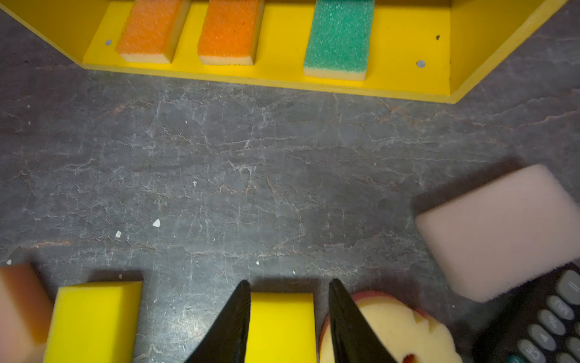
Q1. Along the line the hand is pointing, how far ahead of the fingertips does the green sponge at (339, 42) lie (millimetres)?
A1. 200

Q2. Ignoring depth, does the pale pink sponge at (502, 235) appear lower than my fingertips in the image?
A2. no

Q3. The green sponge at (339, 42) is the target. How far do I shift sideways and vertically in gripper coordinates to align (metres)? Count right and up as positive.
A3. 0.062, 0.109

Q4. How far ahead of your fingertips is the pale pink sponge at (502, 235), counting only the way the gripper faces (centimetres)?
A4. 6.5

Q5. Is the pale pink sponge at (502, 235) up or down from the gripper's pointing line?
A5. down

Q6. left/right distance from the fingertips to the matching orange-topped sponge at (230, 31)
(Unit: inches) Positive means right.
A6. -2.5

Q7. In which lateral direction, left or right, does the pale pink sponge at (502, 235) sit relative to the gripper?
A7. right

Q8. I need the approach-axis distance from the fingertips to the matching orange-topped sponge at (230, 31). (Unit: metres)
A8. 0.235

